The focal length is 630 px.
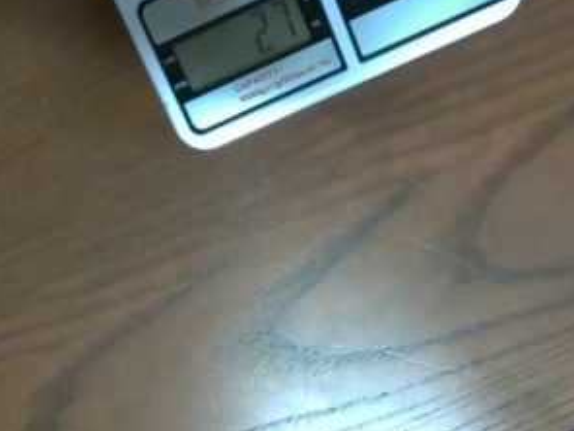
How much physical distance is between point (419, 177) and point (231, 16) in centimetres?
10.3

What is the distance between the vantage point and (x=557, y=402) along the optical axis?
0.927ft

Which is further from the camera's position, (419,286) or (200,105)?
(419,286)

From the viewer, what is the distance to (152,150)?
0.27 m

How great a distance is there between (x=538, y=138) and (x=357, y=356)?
0.12 meters

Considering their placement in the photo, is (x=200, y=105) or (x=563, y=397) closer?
(x=200, y=105)

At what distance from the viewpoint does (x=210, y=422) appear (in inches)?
10.96

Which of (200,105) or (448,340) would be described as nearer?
(200,105)

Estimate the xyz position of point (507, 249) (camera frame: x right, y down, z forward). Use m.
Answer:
(0.097, 0.015, 0.279)

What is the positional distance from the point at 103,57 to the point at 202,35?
0.05 m

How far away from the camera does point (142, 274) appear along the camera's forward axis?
274mm

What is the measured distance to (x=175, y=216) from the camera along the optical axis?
0.27m

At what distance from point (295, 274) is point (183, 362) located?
0.06 m

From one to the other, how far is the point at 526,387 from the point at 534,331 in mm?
26

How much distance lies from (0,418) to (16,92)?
5.69 inches

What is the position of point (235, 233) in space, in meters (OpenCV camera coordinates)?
(-0.023, 0.008, 0.275)

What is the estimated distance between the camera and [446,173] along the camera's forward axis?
0.28 m

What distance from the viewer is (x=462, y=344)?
0.28m

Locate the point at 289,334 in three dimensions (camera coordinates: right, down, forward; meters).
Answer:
(0.001, 0.053, 0.278)

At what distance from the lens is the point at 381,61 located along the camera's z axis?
0.847ft

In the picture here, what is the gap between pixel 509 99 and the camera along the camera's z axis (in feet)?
0.90
